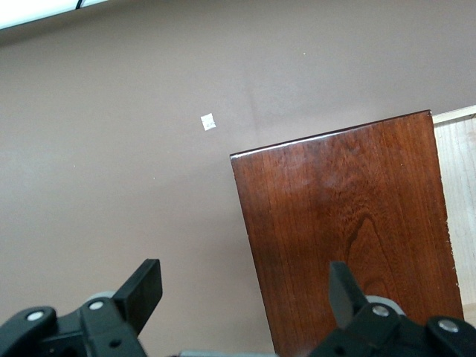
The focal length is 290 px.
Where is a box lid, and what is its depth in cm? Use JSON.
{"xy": [349, 224], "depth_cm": 37.3}
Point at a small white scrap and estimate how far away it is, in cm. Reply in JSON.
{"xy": [209, 123], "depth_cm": 58.2}
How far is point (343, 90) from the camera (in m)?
0.550
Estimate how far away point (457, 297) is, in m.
0.370
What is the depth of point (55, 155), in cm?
62.3
